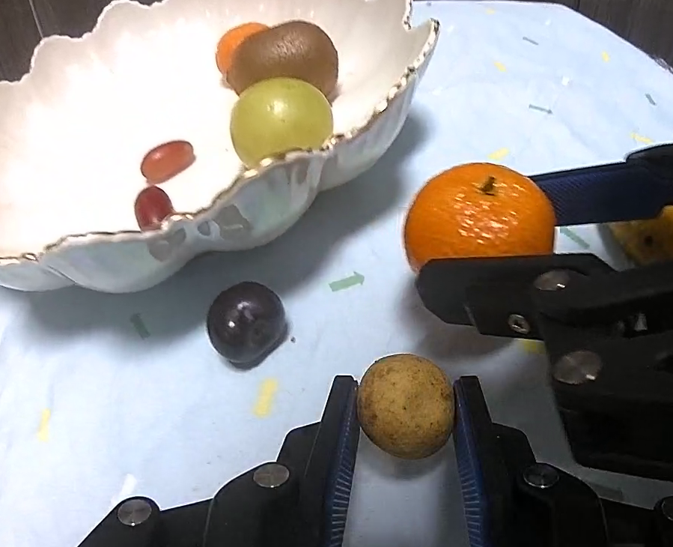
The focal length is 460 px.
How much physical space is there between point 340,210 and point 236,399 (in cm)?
9.9

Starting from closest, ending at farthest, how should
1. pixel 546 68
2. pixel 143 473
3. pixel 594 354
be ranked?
pixel 594 354 → pixel 143 473 → pixel 546 68

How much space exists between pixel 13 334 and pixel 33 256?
9.1 cm

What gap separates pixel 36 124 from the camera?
0.25m

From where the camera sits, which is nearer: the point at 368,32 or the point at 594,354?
the point at 594,354

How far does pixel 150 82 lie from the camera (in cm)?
29.8

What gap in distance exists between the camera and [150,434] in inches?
5.92

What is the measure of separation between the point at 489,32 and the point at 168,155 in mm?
277

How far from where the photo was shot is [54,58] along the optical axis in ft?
0.86

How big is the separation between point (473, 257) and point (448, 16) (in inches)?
13.45

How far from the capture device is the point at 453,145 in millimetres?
235

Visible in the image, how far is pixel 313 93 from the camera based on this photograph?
0.19 m

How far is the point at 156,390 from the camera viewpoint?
162mm

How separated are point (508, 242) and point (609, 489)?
87mm

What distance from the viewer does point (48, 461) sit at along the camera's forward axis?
0.14 meters

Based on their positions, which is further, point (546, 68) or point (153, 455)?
point (546, 68)

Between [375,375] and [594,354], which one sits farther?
[375,375]

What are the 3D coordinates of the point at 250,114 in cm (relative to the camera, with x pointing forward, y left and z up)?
(18.8, 3.9, 6.8)

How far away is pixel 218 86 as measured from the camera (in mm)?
294

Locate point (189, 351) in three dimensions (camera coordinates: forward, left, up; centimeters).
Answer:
(17.2, 5.8, -3.0)

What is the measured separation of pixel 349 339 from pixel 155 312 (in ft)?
0.28

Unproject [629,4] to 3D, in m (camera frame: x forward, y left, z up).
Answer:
(0.343, -0.290, 0.284)

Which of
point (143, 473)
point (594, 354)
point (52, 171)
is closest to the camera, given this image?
point (594, 354)
